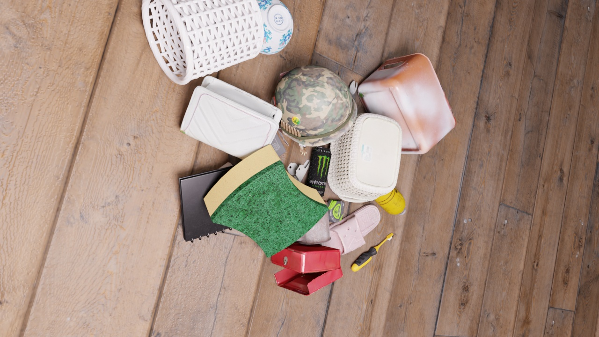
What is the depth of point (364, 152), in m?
1.102
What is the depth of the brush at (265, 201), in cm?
99.6
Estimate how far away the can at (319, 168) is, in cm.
116.5
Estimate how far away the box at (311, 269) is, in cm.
110.0
